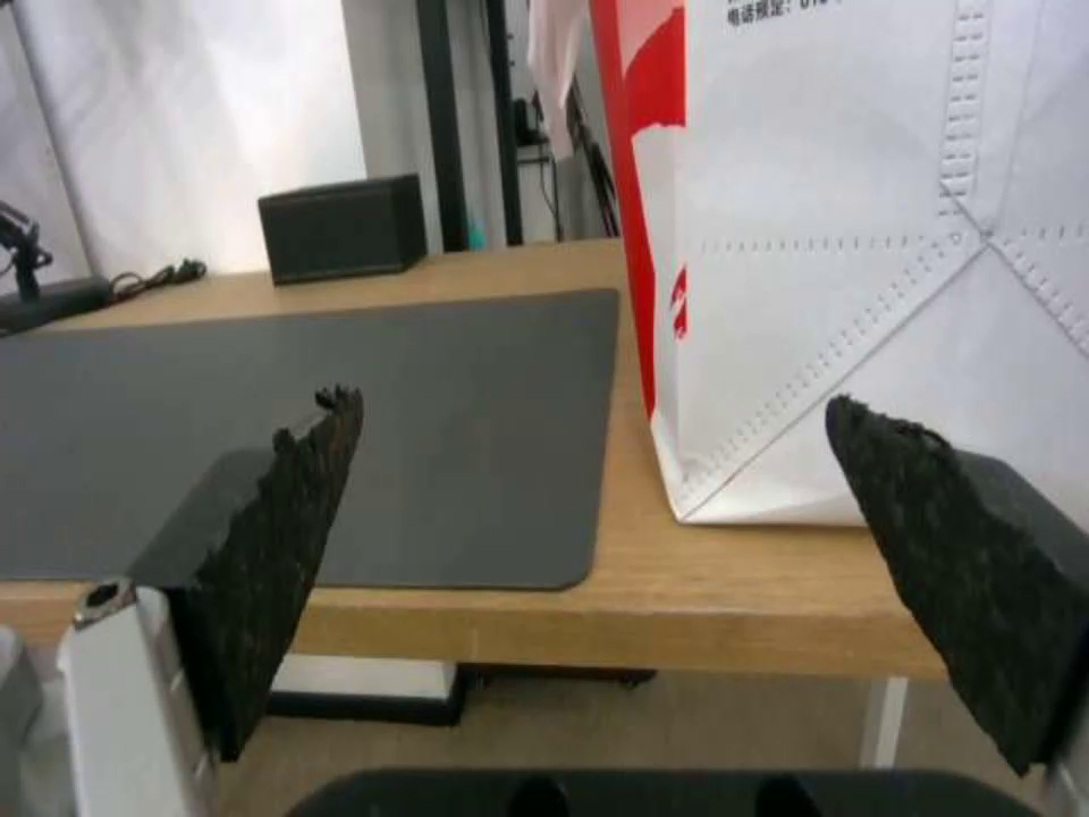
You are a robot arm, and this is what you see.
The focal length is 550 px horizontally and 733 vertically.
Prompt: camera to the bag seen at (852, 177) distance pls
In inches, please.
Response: approximately 7.8 inches

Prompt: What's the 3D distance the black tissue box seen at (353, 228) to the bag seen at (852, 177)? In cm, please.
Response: approximately 70.6 centimetres

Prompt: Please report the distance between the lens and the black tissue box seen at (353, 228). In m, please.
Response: approximately 0.778 metres

